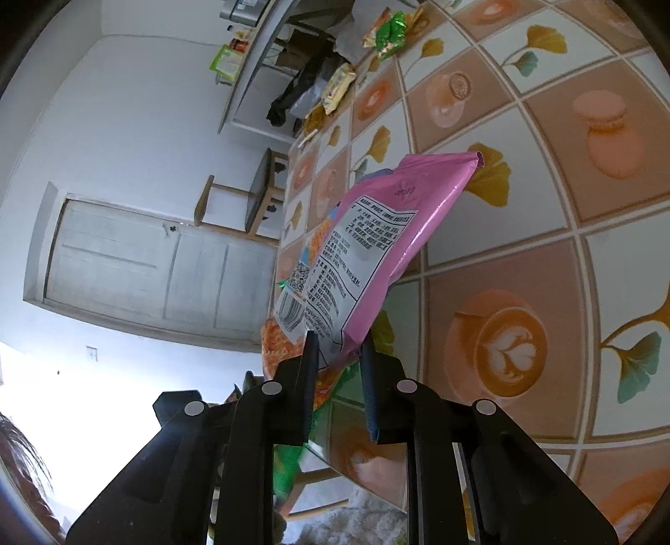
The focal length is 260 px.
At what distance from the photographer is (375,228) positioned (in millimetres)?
120

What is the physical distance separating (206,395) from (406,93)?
203.4 centimetres

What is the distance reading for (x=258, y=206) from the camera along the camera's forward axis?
116.0cm

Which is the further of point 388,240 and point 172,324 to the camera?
point 172,324

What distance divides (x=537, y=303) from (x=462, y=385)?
0.191ft

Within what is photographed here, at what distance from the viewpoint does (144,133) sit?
1.271 metres

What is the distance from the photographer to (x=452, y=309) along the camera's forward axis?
0.137 meters

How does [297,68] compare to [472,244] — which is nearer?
[472,244]

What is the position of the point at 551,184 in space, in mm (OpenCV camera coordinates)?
(107, -47, 93)

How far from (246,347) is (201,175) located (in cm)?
131.1

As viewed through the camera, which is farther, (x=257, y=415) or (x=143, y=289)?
(x=143, y=289)

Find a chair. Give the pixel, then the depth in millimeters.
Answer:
[255, 197], 1237 millimeters

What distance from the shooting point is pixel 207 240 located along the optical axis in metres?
1.727

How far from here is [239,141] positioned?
1.612 m

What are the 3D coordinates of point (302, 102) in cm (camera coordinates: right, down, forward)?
(-20.1, -86.7, 106.4)

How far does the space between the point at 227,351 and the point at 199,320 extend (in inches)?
12.31

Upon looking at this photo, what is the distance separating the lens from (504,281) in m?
0.113

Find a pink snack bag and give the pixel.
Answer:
[377, 247]

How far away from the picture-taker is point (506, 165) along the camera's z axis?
11.8cm
